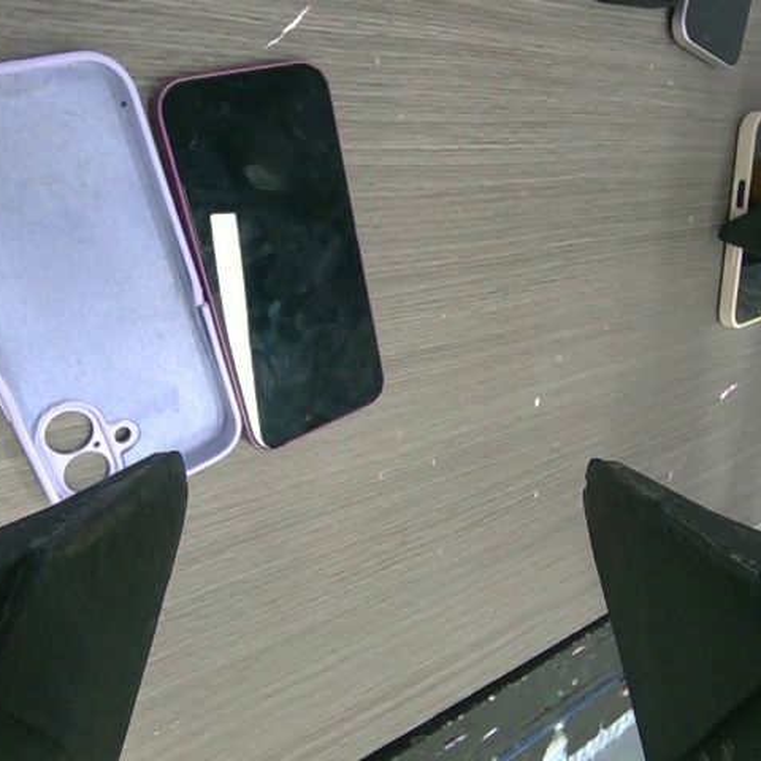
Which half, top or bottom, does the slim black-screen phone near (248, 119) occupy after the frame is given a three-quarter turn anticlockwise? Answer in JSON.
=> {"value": "top"}
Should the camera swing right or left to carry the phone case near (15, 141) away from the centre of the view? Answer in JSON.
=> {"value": "right"}
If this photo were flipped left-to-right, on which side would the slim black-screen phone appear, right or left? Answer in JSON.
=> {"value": "right"}
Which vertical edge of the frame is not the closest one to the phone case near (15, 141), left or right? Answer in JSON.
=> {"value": "right"}
